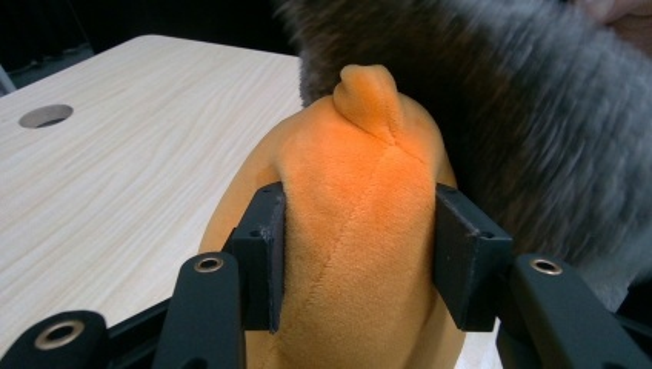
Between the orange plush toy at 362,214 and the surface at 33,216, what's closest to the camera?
orange plush toy at 362,214
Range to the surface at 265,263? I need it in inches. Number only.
2.8
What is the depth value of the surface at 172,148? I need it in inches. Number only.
12.7
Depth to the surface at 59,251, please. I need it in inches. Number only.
9.2
